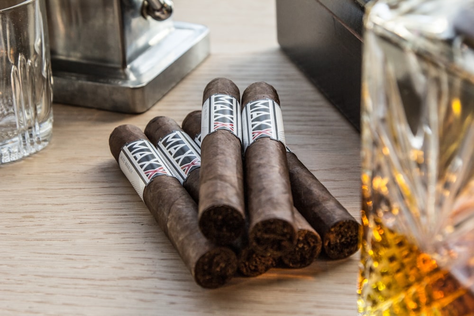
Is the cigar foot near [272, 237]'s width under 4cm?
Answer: Yes.
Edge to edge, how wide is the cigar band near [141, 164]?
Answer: 2.5cm
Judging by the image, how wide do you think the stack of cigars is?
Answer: That'd be about 14.3cm.
